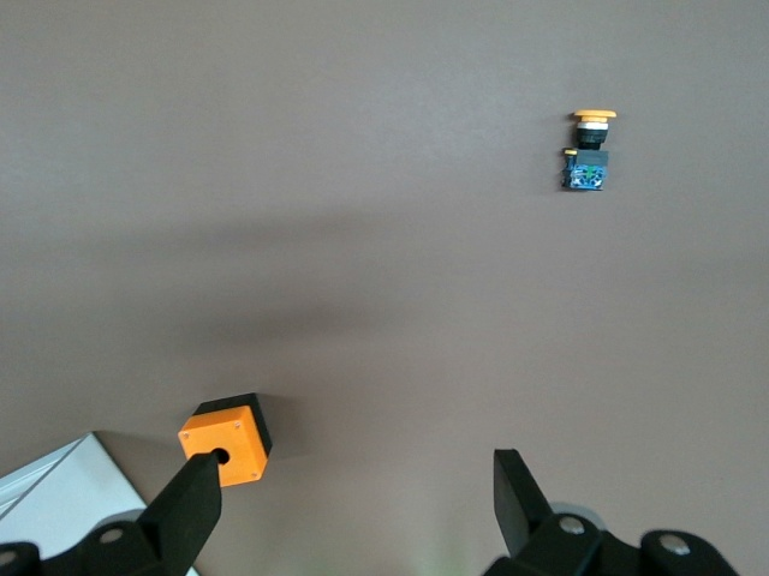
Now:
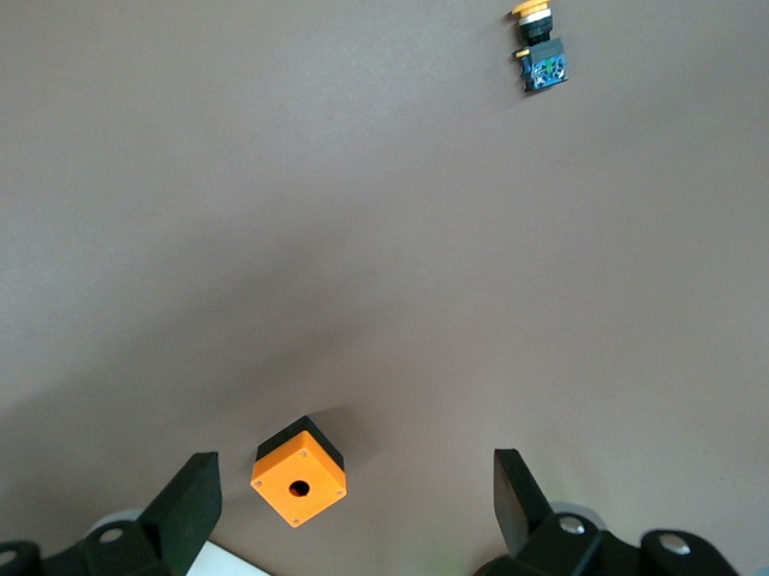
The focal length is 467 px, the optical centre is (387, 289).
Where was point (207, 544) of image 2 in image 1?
[117, 473]
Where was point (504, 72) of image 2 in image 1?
[549, 162]
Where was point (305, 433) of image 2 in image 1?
[247, 409]
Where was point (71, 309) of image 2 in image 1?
[90, 214]
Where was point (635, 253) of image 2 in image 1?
[607, 367]
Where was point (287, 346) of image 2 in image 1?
[264, 323]
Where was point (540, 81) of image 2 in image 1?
[576, 181]
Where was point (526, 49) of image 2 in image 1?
[575, 150]
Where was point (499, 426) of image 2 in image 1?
[424, 475]
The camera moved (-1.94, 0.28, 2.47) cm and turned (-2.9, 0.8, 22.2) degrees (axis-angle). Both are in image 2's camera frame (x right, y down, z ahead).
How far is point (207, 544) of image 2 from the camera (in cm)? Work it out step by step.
Match in image 1: (117, 473)
Lens distortion: small
Corrected for the turn = (117, 473) rotated by (2.9, -0.8, -22.2) degrees = (199, 535)
Shift in y = 535 - 544 = -9 px, too small to triangulate
Depth by eye ≈ 55.3 cm
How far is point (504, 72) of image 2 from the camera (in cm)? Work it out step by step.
Match in image 1: (549, 162)
Lens distortion: small
Corrected for the turn = (549, 162) rotated by (2.9, -0.8, -22.2) degrees = (479, 86)
Shift in x = 479 - 504 = -25 px
Pixels from centre = 479 - 387 = 92 px
Depth = (focal length * move right - pixels from centre * move ahead) / shift = (467 * (-1.94) - 92 * 2.47) / (-25) = (-905.98 - 227.24) / (-25) = -1133.22 / (-25) = 45.3 cm
